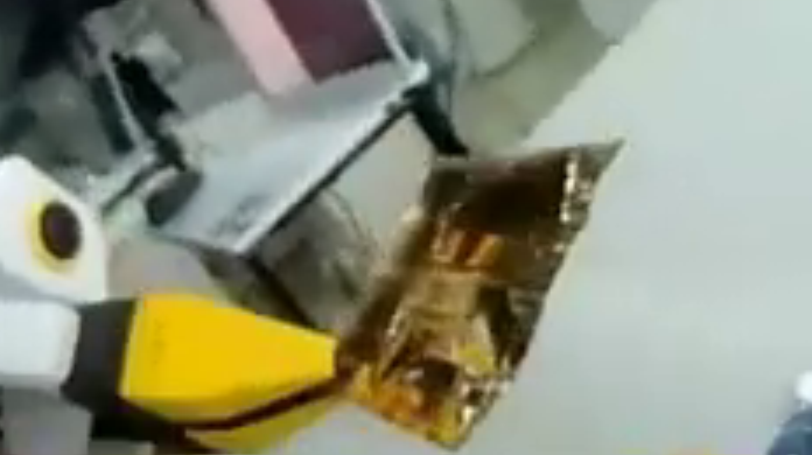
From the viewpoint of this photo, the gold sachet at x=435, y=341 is 138mm away.
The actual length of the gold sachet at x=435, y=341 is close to 59mm.
